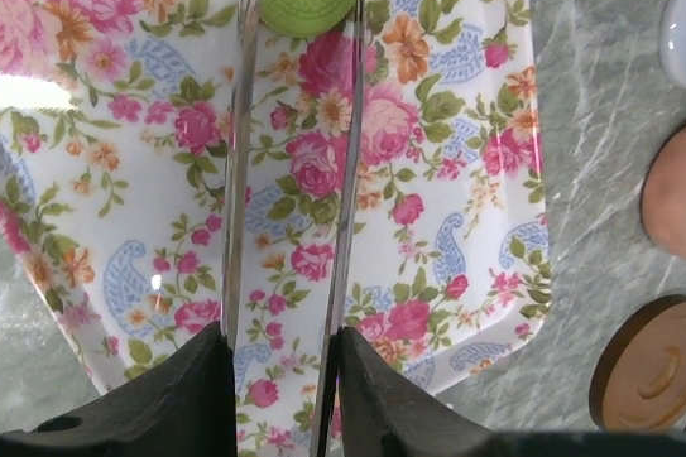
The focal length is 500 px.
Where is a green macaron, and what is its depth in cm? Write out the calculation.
Location: (303, 3)
Opposite edges: (259, 4), (353, 4)
Size in pixels = 353 - 259 = 94 px
Physical size ~ 3.3 cm
Distance = focal length * physical size / size in pixels = 500 * 3.3 / 94 = 17.6 cm
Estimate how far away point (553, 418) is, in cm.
32.2
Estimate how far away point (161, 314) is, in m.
0.199
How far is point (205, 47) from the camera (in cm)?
17.2
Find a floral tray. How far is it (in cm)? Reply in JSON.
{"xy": [73, 87], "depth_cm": 16.2}
